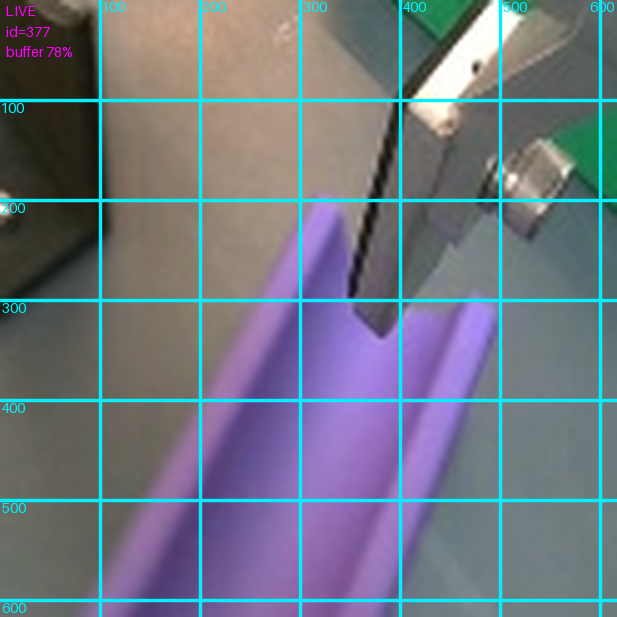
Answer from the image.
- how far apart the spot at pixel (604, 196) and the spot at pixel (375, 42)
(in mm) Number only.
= 94
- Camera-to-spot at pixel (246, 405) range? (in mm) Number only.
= 206
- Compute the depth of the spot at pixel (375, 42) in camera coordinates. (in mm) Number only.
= 318
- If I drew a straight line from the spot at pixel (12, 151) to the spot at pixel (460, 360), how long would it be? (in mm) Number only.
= 158
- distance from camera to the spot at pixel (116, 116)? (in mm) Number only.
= 284
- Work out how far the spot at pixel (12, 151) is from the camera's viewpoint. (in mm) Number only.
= 261
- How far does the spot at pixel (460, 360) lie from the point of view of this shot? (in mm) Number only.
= 218
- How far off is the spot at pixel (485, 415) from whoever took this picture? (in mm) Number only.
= 254
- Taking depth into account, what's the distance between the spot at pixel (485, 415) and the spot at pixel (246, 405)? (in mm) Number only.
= 84
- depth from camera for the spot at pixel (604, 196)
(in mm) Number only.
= 297
